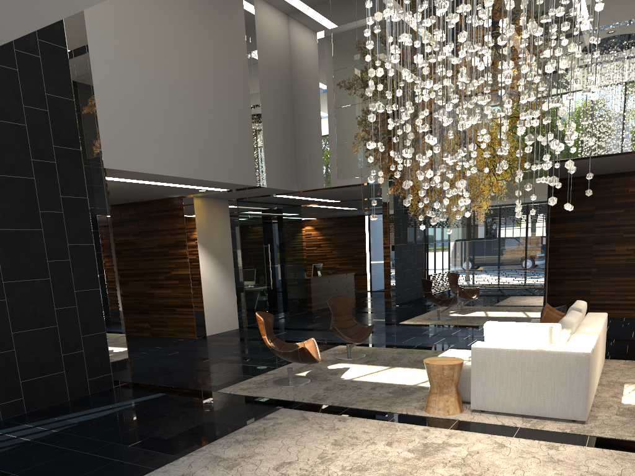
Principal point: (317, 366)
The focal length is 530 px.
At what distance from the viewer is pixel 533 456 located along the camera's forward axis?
13.5ft

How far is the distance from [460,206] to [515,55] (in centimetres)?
570

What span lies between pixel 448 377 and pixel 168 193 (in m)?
6.93

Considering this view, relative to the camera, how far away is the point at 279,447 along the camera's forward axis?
181 inches

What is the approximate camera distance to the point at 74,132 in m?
6.40

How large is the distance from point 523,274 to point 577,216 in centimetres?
310

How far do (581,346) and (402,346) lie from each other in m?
4.24

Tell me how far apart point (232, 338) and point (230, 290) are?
158 cm

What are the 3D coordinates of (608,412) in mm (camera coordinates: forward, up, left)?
(5046, -435, -2748)

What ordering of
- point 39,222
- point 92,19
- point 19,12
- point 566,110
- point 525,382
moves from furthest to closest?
point 566,110, point 92,19, point 39,222, point 525,382, point 19,12

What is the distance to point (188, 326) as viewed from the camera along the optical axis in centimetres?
1098

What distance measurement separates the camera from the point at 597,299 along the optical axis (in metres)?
10.9

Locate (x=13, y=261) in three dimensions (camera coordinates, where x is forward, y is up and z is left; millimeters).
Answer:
(5874, 1149, 3341)

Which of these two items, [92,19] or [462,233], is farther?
[462,233]

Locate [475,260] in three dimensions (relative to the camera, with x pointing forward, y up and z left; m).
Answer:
(9.13, 1.82, -2.71)

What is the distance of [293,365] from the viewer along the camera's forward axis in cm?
786

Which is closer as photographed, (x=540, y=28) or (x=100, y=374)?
(x=540, y=28)

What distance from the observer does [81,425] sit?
5.53 metres

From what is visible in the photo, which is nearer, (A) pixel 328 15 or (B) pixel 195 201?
(A) pixel 328 15

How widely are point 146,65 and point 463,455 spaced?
6638 millimetres

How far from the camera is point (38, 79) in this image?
19.6ft

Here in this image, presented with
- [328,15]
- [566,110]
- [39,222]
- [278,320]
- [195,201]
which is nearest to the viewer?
[39,222]

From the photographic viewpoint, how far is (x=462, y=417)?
16.8 ft
